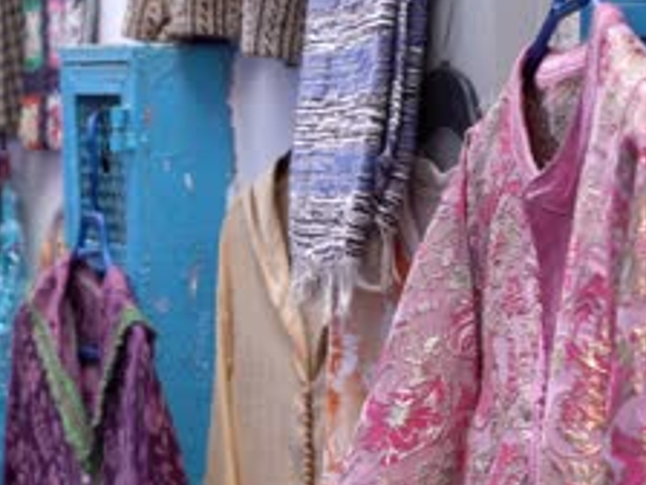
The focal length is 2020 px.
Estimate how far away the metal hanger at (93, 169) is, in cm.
240.6
